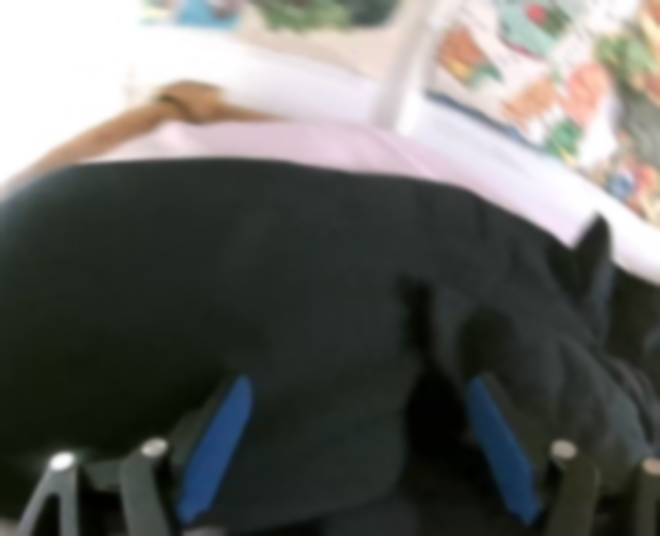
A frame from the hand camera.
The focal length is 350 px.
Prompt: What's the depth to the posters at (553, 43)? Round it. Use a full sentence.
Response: In camera coordinates, the posters at (553, 43) have a depth of 0.33 m.

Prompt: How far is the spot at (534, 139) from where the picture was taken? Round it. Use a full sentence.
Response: The depth of the spot at (534, 139) is 0.41 m.

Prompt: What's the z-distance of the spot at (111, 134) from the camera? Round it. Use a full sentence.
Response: The spot at (111, 134) has a depth from the camera of 0.35 m.

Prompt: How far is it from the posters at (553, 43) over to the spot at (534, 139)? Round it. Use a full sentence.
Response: The Euclidean distance from the posters at (553, 43) to the spot at (534, 139) measures 0.15 m.

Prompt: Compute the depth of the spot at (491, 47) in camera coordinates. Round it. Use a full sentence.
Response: The picture puts the spot at (491, 47) at a depth of 0.35 m.

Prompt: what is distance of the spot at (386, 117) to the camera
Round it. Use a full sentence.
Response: The depth of the spot at (386, 117) is 0.45 m.

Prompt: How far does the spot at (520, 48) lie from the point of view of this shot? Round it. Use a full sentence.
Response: The camera is separated from the spot at (520, 48) by 0.34 m.

